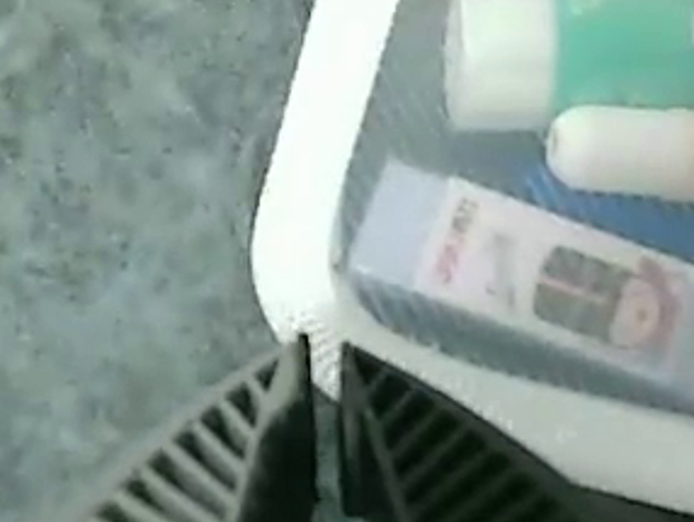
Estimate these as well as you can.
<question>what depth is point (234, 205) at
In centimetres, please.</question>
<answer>14.8 cm.</answer>
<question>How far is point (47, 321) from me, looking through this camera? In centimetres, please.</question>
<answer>14.6 cm.</answer>
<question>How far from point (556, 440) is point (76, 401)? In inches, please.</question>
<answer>2.4 in.</answer>
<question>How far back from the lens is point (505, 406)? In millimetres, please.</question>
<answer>131 mm.</answer>
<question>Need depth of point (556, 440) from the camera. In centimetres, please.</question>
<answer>13.0 cm.</answer>
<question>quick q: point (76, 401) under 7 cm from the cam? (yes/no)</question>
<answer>No.</answer>
